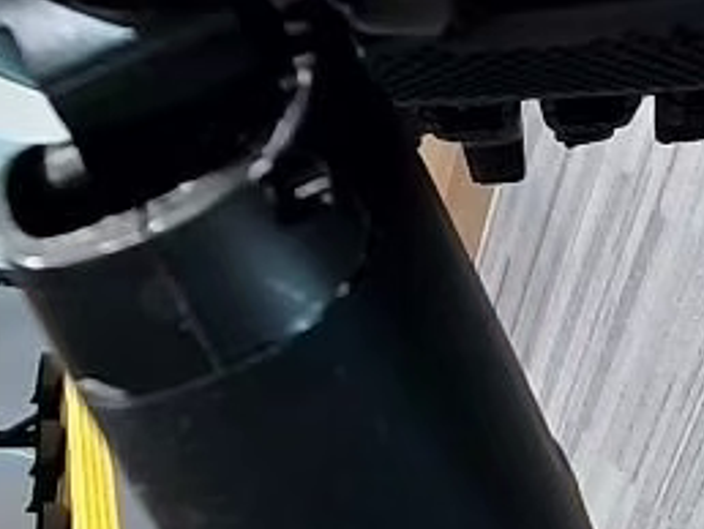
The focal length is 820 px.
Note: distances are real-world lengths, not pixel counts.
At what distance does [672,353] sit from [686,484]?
0.520ft

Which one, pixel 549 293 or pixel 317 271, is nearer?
pixel 317 271

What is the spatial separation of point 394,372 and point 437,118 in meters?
0.070

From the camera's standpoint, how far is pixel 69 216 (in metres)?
0.073

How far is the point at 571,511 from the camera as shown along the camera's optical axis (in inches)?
3.18

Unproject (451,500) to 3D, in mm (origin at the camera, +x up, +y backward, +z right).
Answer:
(-21, -71, 9)

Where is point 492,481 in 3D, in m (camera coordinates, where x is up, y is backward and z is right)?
(-0.020, -0.073, 0.013)

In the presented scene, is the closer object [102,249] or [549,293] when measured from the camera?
[102,249]

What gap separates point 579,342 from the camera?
116.0 cm

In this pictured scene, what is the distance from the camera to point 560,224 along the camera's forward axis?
1.235 m

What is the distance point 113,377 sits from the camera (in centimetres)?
6.8

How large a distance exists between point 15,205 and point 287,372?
0.026 meters

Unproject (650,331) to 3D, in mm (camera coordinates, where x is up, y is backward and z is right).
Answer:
(-86, -1012, 381)

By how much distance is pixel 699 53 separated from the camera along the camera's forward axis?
75 millimetres

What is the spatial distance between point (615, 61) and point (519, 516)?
0.145 feet

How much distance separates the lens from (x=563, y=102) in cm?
12.1

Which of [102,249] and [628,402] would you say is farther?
[628,402]

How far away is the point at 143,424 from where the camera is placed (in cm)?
6.9

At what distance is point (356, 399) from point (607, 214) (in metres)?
1.119

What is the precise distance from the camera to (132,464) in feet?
0.238

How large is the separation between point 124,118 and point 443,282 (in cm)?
2.9
